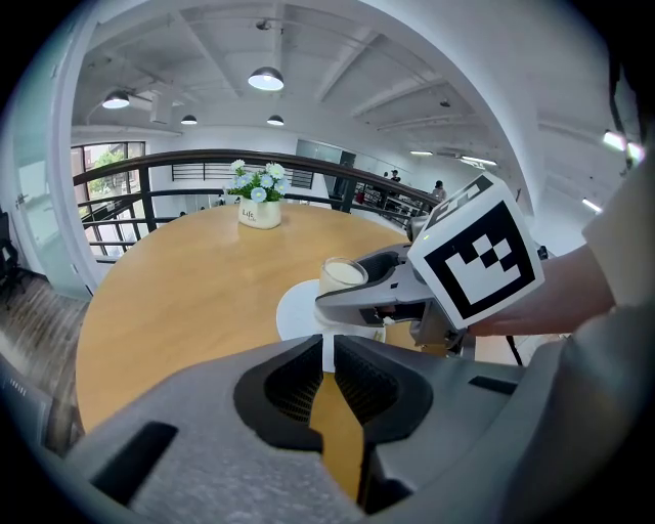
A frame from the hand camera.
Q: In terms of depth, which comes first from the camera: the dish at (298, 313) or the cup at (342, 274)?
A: cup
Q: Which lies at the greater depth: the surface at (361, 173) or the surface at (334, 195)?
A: surface at (334, 195)
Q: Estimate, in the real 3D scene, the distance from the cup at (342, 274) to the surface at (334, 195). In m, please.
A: 6.263
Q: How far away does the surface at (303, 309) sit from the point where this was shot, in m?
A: 0.213
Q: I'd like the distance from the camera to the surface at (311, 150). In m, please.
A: 5.471
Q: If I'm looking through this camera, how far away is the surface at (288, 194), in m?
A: 0.879
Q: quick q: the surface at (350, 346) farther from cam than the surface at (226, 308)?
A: No
